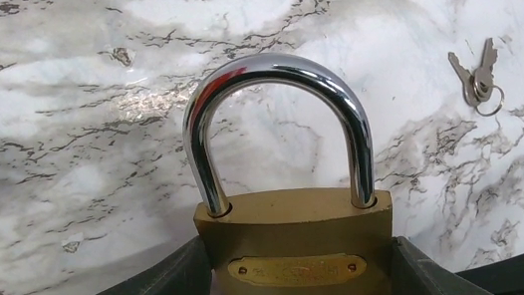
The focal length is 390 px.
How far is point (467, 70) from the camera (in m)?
0.24
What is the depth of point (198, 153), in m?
0.12
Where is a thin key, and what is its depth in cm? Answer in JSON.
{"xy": [464, 74], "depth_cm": 24.3}
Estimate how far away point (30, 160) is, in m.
0.13
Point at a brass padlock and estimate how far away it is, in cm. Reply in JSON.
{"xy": [302, 248], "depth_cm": 13.5}
